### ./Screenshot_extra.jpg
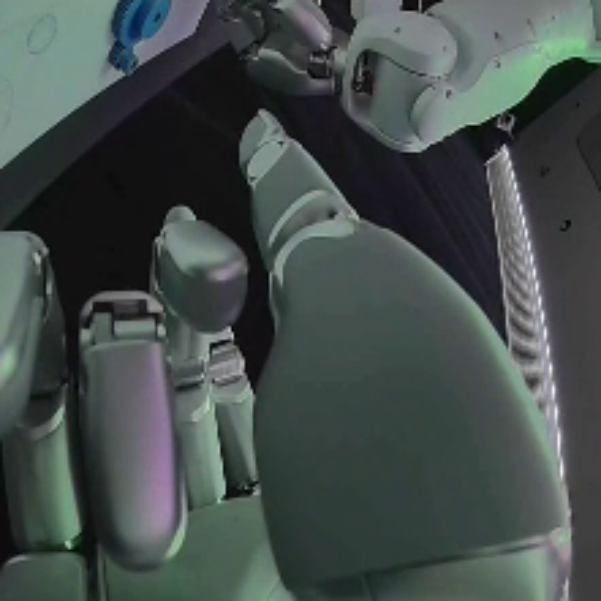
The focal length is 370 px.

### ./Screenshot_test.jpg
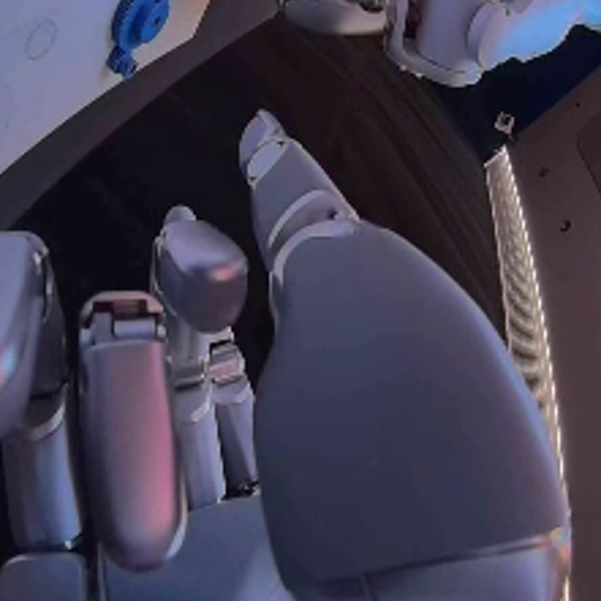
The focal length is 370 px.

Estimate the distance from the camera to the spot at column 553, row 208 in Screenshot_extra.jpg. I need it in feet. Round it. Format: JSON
{"result_ft": 6}
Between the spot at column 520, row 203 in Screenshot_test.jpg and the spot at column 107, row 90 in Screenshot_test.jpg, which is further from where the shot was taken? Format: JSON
{"result": "spot at column 520, row 203 in Screenshot_test.jpg"}
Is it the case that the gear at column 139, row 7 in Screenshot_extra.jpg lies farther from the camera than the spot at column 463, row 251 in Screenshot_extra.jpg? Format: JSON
{"result": false}
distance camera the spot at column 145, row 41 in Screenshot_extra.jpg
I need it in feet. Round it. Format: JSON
{"result_ft": 1}
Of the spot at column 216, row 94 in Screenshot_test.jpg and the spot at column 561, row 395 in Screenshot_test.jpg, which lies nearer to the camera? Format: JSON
{"result": "spot at column 216, row 94 in Screenshot_test.jpg"}
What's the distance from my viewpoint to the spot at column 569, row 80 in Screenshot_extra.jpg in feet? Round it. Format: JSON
{"result_ft": 7}
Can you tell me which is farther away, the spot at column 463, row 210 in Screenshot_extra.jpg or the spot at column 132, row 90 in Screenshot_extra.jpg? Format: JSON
{"result": "spot at column 463, row 210 in Screenshot_extra.jpg"}
